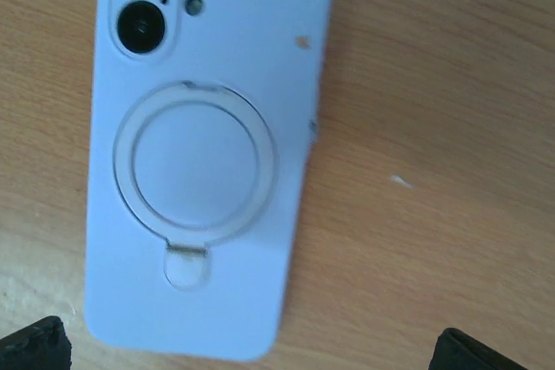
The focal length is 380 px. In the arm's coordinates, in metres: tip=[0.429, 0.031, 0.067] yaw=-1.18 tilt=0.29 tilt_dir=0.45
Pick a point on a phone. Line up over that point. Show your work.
Phone: pixel (207, 65)
Where the gripper would land: (255, 276)
Gap right in the image ≈ -0.015 m
Gap up in the image ≈ 0.073 m
Image right, in the arm's axes = (cos(yaw), sin(yaw)) = (cos(-1.18), sin(-1.18)) = (0.381, -0.925)
Image up, in the arm's axes = (-sin(yaw), cos(yaw)) = (0.925, 0.381)
Move = gap right × image right + gap up × image up = -0.015 × (0.381, -0.925) + 0.073 × (0.925, 0.381) = (0.062, 0.042) m
Target = tip + move = (0.429, 0.031) + (0.062, 0.042) = (0.491, 0.073) m
Length of the move = √(0.062² + 0.042²) = 0.075 m
Lined up before moving (within 0.02 m)? 0.075 ≥ 0.02, so no
